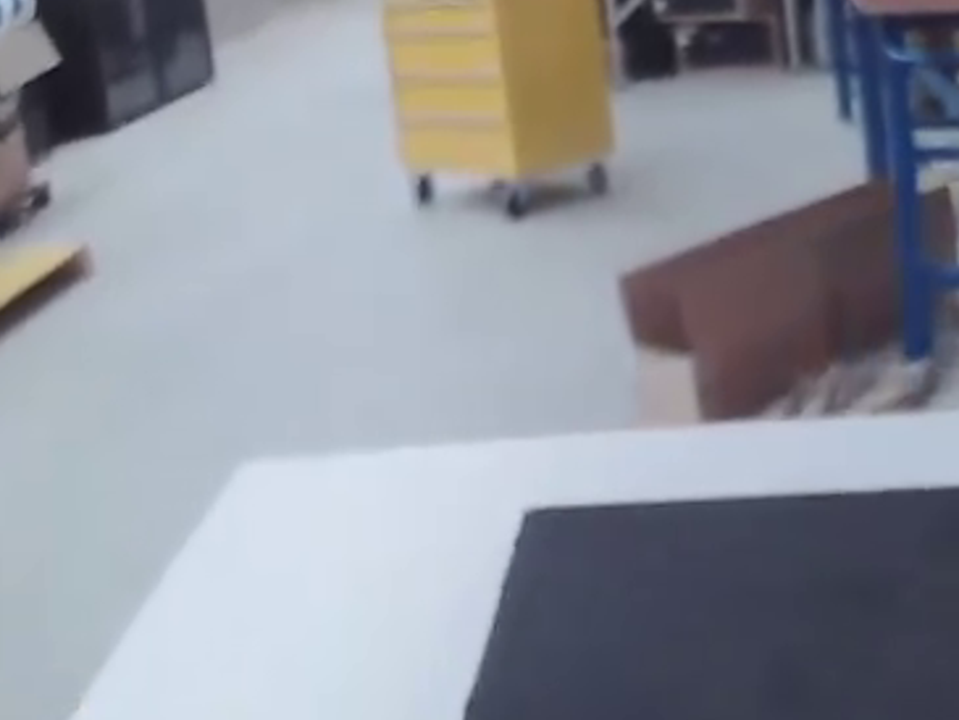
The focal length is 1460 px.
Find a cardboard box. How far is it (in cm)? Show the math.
Position in the image: (794, 295)
Opposite edges: (742, 228), (799, 384)
Size in pixels = √((799 - 742)² + (384 - 228)²) = 166 px
Real size ≈ 37.5 cm
Distance from the camera = focal length · real size / size in pixels = 1460 · 37.5 / 166 = 329.8 cm
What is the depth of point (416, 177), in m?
5.663
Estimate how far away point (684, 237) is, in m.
4.524
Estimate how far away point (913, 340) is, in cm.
314.2
